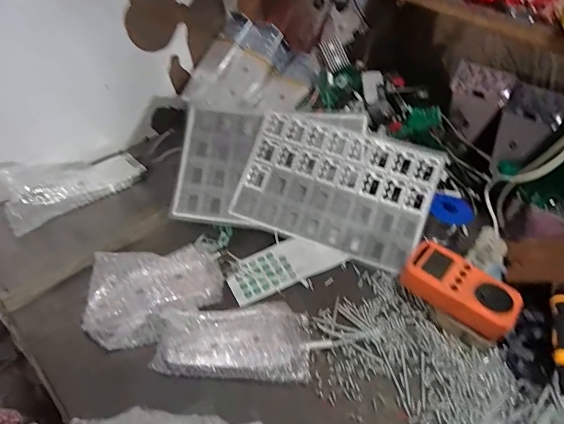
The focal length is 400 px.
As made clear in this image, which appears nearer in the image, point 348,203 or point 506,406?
point 506,406

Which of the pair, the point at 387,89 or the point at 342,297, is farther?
the point at 387,89

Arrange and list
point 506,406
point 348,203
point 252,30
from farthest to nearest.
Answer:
point 252,30
point 348,203
point 506,406

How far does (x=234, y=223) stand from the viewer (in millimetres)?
560

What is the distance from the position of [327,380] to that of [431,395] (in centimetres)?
11.3

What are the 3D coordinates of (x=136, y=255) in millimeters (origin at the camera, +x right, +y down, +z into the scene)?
(-171, 51, 472)

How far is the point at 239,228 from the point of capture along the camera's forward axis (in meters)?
0.56

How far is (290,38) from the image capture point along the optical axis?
2.233ft

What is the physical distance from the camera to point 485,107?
1.849 ft

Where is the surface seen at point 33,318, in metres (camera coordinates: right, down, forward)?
(-0.287, 0.123, 0.467)

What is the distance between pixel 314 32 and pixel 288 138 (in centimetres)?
21.9

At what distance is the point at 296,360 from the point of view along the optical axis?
0.44 metres

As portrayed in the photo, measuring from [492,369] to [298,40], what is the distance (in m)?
0.56

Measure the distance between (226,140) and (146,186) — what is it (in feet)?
0.53

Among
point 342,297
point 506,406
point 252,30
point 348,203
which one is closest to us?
point 506,406

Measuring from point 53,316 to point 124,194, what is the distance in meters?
0.21

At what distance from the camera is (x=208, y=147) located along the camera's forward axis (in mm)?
575

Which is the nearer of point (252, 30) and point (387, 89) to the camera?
point (387, 89)

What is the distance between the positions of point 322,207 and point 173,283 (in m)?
0.23

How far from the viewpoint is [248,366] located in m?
0.42

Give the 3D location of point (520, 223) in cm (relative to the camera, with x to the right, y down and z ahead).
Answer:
(33.1, 1.6, 54.8)

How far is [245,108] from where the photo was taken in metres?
0.65

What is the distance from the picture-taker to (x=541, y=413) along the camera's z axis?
41.3 cm
